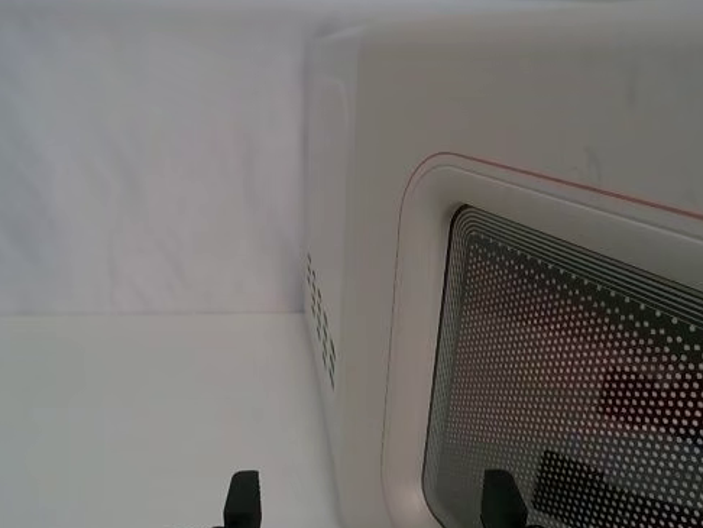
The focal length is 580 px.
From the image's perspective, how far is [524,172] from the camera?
15.2cm

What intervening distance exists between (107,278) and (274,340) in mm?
175

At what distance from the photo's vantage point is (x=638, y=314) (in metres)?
0.136

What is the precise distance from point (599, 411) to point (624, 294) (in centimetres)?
3.3

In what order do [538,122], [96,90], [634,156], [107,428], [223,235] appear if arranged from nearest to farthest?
1. [634,156]
2. [538,122]
3. [107,428]
4. [96,90]
5. [223,235]

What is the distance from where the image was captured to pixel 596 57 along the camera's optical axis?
5.04 inches

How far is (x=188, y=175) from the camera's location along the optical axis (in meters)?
0.522

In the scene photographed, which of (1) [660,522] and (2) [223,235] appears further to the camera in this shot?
(2) [223,235]

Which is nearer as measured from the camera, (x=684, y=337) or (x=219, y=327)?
(x=684, y=337)

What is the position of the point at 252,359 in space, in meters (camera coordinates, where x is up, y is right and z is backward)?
(-0.082, -0.085, -0.486)

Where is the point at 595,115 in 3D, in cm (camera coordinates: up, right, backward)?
(3.3, 5.4, -13.0)

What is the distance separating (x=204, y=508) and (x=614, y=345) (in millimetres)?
261

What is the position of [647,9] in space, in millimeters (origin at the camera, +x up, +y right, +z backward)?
(52, 61, -121)

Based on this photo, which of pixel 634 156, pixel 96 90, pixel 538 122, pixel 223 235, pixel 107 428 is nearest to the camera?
pixel 634 156

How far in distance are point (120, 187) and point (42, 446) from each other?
0.804 feet

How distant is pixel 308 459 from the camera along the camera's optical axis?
14.36 inches

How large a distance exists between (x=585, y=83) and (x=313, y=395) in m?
0.345

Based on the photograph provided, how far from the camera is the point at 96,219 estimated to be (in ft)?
1.721

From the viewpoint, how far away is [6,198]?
1.663 ft

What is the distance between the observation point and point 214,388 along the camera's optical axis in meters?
0.440

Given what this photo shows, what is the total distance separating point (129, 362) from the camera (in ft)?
1.532

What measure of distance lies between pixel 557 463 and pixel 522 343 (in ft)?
0.117

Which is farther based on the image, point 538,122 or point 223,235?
point 223,235
